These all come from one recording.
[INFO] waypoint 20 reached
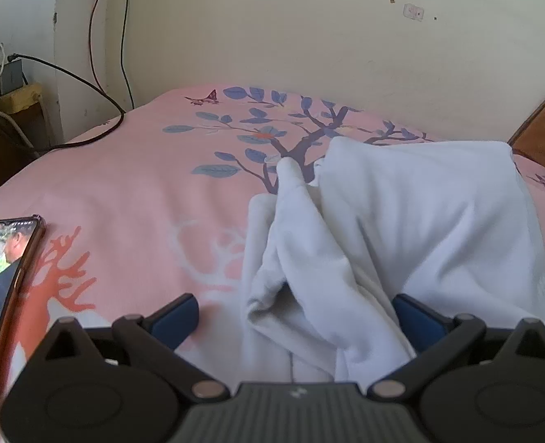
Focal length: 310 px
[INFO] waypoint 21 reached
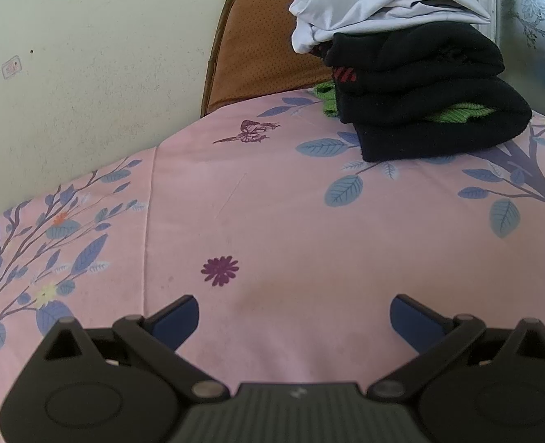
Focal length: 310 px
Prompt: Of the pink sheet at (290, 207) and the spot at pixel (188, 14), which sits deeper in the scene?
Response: Of the pink sheet at (290, 207) and the spot at pixel (188, 14), the one farther from the camera is the spot at pixel (188, 14).

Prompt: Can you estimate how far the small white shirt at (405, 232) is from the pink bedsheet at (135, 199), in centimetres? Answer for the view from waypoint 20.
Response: Straight-line distance, the pink bedsheet at (135, 199) to the small white shirt at (405, 232): 19.2 centimetres.

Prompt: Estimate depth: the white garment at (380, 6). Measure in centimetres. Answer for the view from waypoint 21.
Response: The estimated depth of the white garment at (380, 6) from the camera is 21.6 centimetres.

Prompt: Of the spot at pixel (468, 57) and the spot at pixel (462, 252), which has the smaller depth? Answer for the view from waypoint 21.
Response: Between the spot at pixel (462, 252) and the spot at pixel (468, 57), the nearer to the camera turns out to be the spot at pixel (462, 252).

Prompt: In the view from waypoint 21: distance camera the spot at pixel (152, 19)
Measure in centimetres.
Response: The spot at pixel (152, 19) is at a depth of 30.8 centimetres.

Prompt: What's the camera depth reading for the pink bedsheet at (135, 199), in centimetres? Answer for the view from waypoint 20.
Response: The pink bedsheet at (135, 199) sits 22.0 centimetres from the camera.

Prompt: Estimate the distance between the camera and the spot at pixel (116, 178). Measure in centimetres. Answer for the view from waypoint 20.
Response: Along the camera's viewing axis, the spot at pixel (116, 178) is 24.4 centimetres out.

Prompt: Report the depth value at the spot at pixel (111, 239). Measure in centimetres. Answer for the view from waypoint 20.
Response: The camera sees the spot at pixel (111, 239) at a depth of 18.2 centimetres.

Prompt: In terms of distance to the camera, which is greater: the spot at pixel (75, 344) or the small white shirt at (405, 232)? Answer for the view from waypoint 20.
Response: Of the spot at pixel (75, 344) and the small white shirt at (405, 232), the more remote from the camera is the small white shirt at (405, 232).

